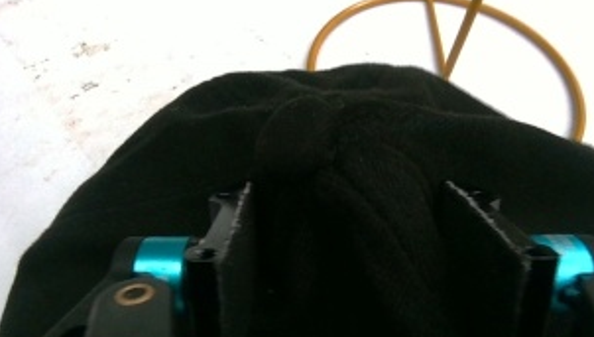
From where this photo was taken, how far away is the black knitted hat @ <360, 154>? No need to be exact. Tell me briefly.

Seen from the camera, the black knitted hat @ <360, 154> lies at a depth of 109 mm.

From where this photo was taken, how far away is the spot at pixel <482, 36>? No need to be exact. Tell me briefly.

Seen from the camera, the spot at pixel <482, 36> lies at a depth of 274 mm.

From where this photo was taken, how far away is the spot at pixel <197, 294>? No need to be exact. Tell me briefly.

Seen from the camera, the spot at pixel <197, 294> lies at a depth of 72 mm.

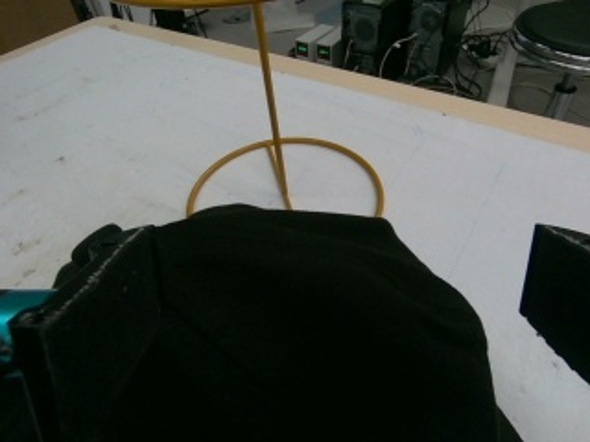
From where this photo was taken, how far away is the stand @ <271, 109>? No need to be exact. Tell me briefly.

Seen from the camera, the stand @ <271, 109> lies at a depth of 268 mm.

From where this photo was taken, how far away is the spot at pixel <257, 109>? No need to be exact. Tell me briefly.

Seen from the camera, the spot at pixel <257, 109> lies at a depth of 432 mm.

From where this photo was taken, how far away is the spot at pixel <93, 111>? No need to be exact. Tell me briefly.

Seen from the camera, the spot at pixel <93, 111> lies at a depth of 459 mm.

